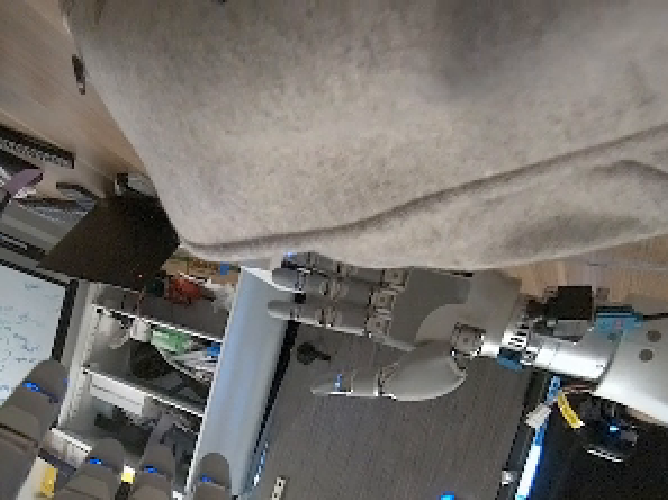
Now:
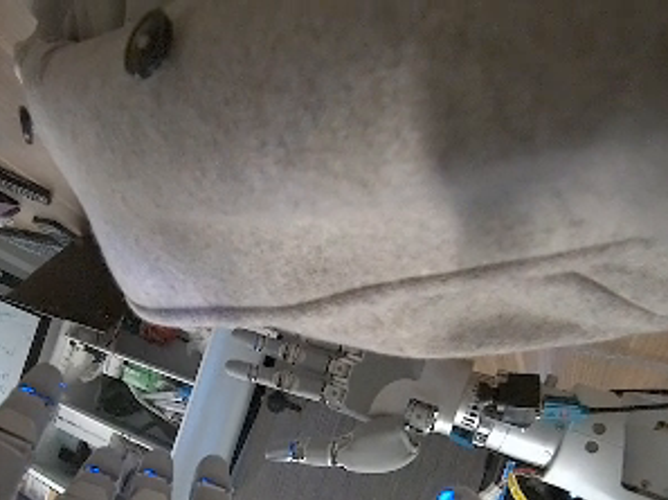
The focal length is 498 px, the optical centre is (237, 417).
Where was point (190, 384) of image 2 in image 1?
[217, 341]
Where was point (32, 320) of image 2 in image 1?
[59, 291]
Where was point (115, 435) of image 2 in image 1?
[148, 399]
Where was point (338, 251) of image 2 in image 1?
[402, 160]
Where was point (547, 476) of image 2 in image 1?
[598, 390]
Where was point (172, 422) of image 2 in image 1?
[203, 381]
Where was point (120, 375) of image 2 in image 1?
[148, 338]
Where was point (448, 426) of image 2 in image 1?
[495, 348]
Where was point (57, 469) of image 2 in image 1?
[94, 436]
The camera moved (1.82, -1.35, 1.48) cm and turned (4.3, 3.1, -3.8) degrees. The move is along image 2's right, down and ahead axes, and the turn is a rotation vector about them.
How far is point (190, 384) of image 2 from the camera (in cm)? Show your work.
In image 1: (217, 341)
Lens distortion: small
With the camera's turn undone = (217, 341) rotated by (-4.3, -3.1, 3.8) degrees = (194, 377)
Disparity in y = 377 - 384 = -7 px, too small to triangulate
Depth by eye ≈ 210.4 cm
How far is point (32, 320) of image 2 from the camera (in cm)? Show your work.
In image 1: (59, 291)
Lens distortion: small, but non-square pixels can throw off triangulation
Depth by eye ≈ 213.5 cm
